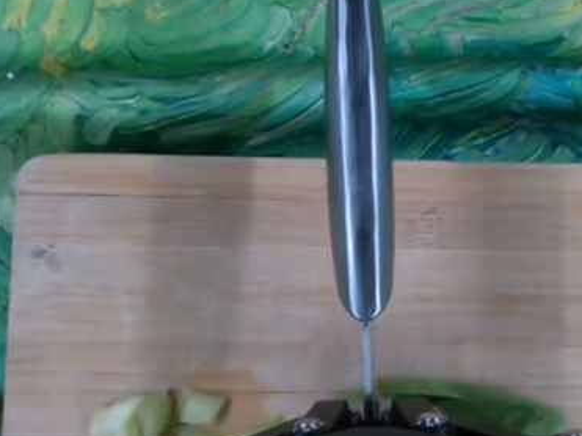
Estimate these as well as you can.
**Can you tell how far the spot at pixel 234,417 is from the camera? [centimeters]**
29.3 cm

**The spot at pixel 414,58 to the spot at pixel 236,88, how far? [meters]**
0.084 m

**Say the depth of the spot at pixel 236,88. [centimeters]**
30.6 cm

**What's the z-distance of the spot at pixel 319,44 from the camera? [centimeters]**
33.1 cm

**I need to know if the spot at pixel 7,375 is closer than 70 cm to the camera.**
yes

